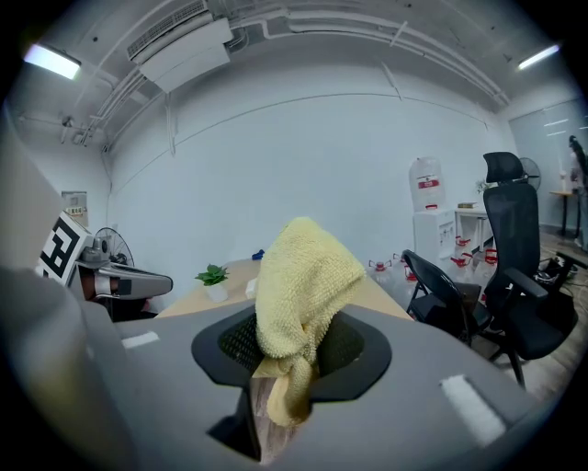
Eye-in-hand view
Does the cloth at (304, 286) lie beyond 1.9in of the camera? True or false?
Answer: true
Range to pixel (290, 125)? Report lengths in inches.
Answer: about 41.7in
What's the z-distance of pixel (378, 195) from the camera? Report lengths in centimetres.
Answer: about 109.3cm
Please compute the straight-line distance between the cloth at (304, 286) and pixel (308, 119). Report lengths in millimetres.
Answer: about 1418mm
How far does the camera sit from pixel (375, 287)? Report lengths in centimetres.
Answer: about 41.3cm
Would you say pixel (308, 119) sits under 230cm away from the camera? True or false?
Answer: true
